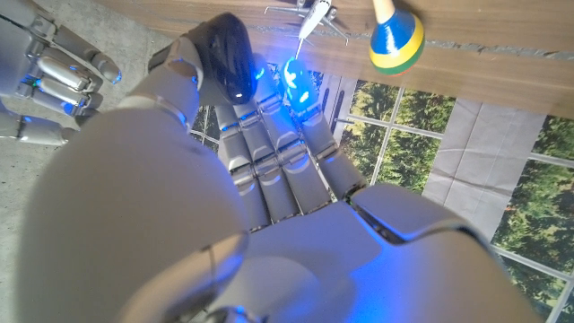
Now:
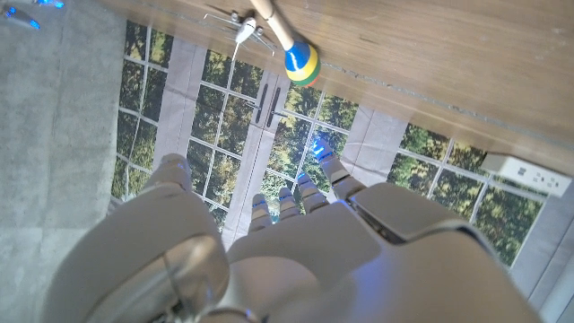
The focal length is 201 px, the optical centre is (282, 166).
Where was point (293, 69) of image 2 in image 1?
[387, 51]
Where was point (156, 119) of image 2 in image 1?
[217, 138]
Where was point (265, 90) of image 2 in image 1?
[326, 95]
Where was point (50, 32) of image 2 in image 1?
[136, 69]
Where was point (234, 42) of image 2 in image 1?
[296, 41]
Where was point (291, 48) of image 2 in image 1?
[390, 19]
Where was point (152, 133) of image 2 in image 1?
[214, 151]
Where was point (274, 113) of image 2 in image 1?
[338, 120]
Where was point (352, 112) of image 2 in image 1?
[447, 109]
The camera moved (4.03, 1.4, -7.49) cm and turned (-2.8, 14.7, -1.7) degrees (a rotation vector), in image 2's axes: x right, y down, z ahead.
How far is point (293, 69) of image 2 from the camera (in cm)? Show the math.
Same point in image 1: (387, 51)
Lens distortion: small, but non-square pixels can throw off triangulation
Estimated depth ≈ 30.7 cm
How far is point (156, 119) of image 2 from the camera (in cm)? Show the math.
Same point in image 1: (217, 138)
Lens distortion: small
Without the rotation = (217, 138) rotated by (2.8, -14.7, 1.7) degrees = (154, 121)
Shift in x = 154 - 156 = -2 px, too small to triangulate
Estimated depth ≈ 79.6 cm
